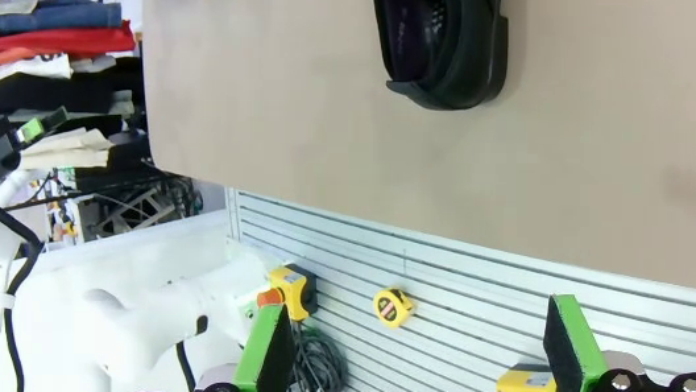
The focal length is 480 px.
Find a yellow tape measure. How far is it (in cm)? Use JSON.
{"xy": [392, 305], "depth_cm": 70.2}
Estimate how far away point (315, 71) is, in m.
0.542
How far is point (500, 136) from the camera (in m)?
0.405
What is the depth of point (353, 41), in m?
0.493
